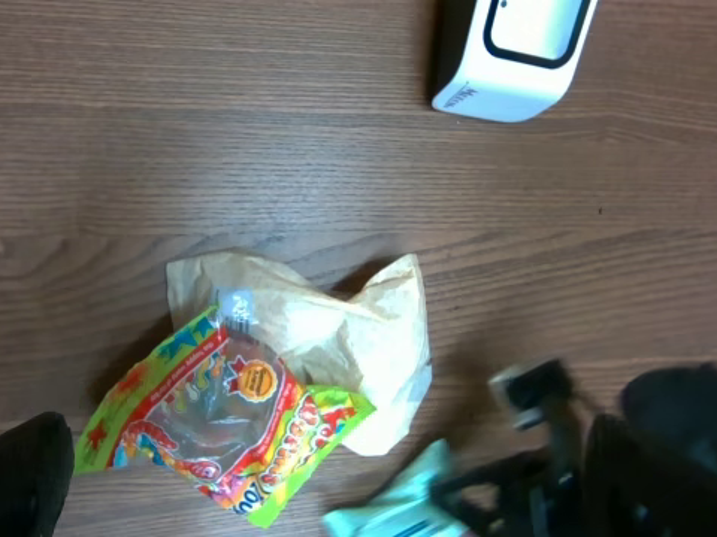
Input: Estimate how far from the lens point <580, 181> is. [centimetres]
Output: 44 centimetres, roughly.
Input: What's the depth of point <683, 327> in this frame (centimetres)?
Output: The camera is 49 centimetres from point <683, 327>.
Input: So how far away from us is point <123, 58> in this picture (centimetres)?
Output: I'd estimate 32 centimetres.
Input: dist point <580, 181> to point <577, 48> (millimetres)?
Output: It comes to 127 millimetres.
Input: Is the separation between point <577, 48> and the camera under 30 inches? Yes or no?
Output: yes
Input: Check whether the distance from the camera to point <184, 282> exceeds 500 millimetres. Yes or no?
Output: no
